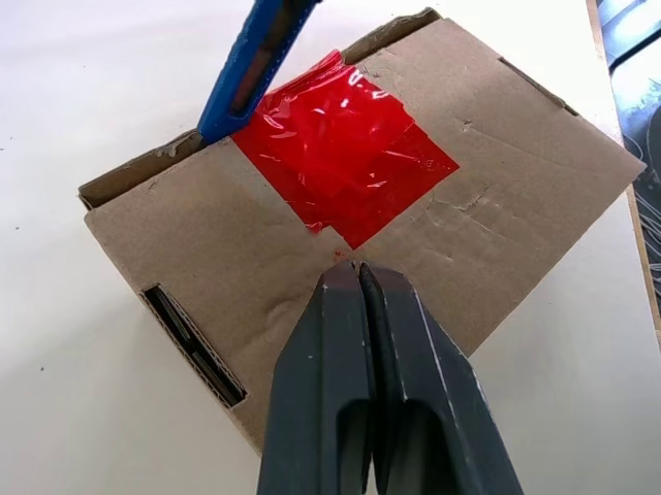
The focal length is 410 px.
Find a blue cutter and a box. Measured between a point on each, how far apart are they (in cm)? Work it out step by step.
Blue cutter: at (274, 23), depth ≈ 10.1 cm
Box: at (202, 237), depth ≈ 10.4 cm
Gap in the image plane ≈ 5.7 cm
Depth gap = 10.4 − 10.1 = 0.3 cm
Straight-line distance = √(gap in the image plane² + depth gap²) = √(5.7² + 0.3²) = 5.7 cm
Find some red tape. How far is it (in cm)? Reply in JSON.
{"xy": [334, 141], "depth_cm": 12.2}
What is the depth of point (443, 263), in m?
0.110
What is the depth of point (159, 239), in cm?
10.2
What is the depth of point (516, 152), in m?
0.128
